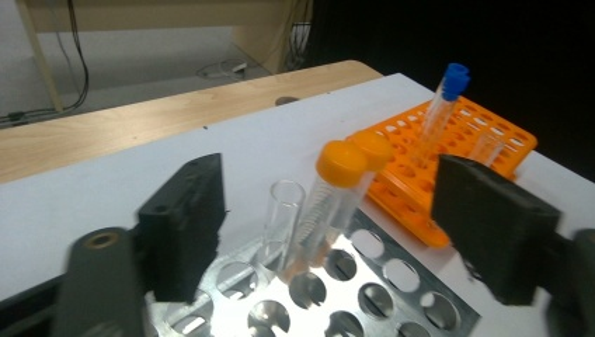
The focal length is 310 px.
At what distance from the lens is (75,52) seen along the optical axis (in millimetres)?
1274

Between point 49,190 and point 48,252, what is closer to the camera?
point 48,252

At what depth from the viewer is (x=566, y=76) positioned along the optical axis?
0.838 meters

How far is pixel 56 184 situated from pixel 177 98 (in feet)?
0.632

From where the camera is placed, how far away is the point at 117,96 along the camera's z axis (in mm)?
1479

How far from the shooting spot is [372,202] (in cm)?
29.8

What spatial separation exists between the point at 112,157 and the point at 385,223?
10.12 inches

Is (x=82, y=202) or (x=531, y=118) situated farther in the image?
(x=531, y=118)

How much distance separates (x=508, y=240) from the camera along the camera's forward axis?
0.230 ft

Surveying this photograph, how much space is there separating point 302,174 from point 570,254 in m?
0.255

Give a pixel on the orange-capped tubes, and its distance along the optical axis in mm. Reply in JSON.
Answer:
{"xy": [330, 204], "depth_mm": 142}

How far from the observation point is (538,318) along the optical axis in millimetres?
243

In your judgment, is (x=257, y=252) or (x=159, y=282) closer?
(x=159, y=282)

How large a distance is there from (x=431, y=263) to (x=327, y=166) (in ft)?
0.607

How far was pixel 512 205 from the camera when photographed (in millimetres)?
69

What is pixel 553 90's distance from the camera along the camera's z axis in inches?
34.14

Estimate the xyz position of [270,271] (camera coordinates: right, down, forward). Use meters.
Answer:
(-0.013, 0.049, 0.145)

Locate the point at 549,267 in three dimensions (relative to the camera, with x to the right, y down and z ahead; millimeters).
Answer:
(56, 22, 67)
